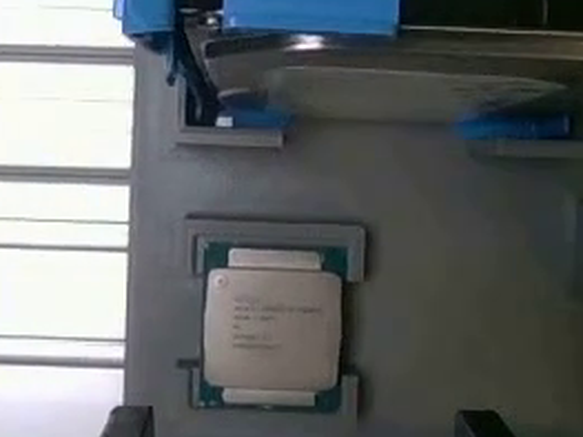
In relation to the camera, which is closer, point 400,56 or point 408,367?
point 400,56

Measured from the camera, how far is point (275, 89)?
0.20 m

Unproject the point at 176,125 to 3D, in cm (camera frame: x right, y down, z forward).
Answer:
(-3.2, -2.6, 24.0)

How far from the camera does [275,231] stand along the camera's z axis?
10.81 inches

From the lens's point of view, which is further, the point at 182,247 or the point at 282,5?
the point at 182,247

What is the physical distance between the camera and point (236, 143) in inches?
9.65

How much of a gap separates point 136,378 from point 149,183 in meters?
0.06

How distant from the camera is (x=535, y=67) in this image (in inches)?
5.88

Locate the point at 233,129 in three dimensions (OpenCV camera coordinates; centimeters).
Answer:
(-1.7, -2.5, 24.6)

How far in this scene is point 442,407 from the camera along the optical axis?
290 mm

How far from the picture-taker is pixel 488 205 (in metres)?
0.28

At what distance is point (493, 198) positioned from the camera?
0.28 m

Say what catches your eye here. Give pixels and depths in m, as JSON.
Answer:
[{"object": "cpu", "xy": [275, 324], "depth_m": 0.273}]

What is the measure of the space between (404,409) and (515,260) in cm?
6.0

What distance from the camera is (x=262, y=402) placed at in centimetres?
27.6

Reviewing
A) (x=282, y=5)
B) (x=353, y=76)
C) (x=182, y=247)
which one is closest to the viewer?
(x=282, y=5)

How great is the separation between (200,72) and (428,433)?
158mm

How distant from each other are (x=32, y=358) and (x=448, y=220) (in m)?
0.15
